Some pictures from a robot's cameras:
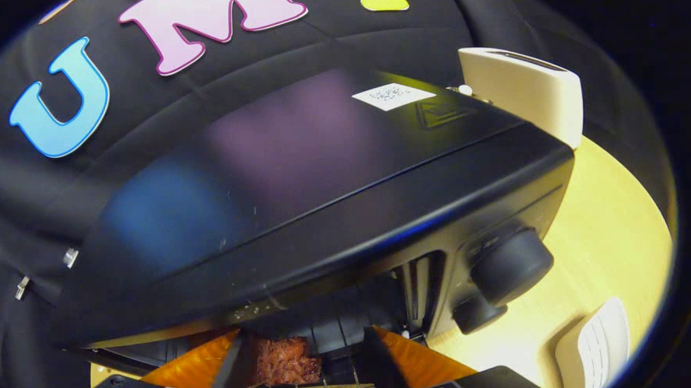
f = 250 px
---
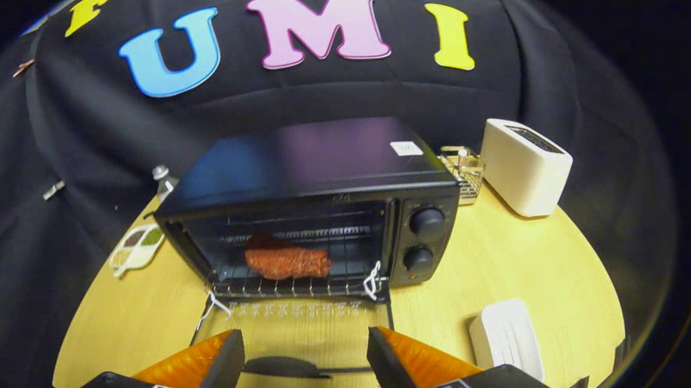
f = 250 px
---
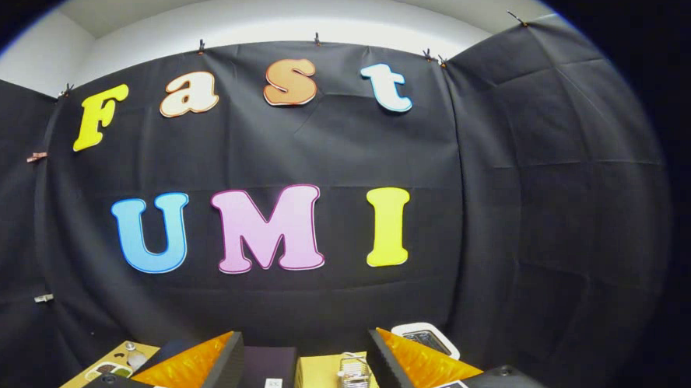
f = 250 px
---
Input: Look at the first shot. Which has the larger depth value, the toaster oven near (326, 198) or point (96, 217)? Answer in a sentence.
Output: Comparing point (96, 217) and the toaster oven near (326, 198), the more distant object is point (96, 217).
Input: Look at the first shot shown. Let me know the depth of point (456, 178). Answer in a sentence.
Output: Point (456, 178) lies at roughly 7 cm from the camera.
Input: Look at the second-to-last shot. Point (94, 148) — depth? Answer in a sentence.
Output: Point (94, 148) appears at a camera distance of 53 cm.
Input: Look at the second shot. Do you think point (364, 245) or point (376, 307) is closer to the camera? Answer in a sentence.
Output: For point (364, 245) versus point (376, 307), closer to the camera is point (376, 307).
